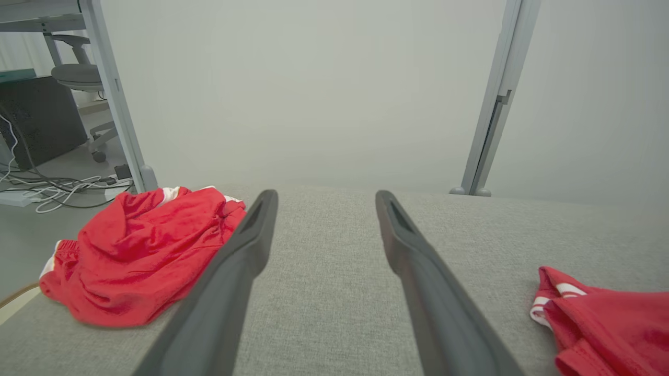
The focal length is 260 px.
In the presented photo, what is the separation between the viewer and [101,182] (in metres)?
1.268

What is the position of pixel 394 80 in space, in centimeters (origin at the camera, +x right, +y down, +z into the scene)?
(14.4, -24.4, 61.4)

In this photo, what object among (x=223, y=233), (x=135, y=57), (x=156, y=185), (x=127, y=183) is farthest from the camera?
(x=127, y=183)

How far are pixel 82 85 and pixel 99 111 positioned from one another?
117.9 cm

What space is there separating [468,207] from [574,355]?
246mm

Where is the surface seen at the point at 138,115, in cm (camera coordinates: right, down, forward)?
(-59.1, -19.9, 74.7)

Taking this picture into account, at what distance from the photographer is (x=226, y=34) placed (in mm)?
615

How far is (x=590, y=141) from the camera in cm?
61.4

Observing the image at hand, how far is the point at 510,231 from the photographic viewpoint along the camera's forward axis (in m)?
0.322

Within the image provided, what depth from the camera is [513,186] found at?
0.699m

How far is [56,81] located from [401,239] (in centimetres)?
219.7

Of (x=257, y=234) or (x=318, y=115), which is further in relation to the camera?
(x=318, y=115)

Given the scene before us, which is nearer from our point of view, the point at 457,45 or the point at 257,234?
the point at 257,234

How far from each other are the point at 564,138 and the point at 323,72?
24.65 inches

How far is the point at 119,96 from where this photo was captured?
732mm

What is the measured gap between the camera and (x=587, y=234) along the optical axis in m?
0.318

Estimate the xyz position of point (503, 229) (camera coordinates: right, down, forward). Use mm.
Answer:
(218, 63, 326)

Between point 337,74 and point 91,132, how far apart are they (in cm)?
194.2

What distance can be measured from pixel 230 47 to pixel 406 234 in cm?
71.1

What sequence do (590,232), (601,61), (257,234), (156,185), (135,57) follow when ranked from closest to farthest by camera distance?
(257,234)
(590,232)
(601,61)
(135,57)
(156,185)

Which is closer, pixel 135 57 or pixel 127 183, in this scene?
pixel 135 57

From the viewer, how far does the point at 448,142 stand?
0.664 meters

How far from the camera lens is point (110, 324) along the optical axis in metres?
0.200
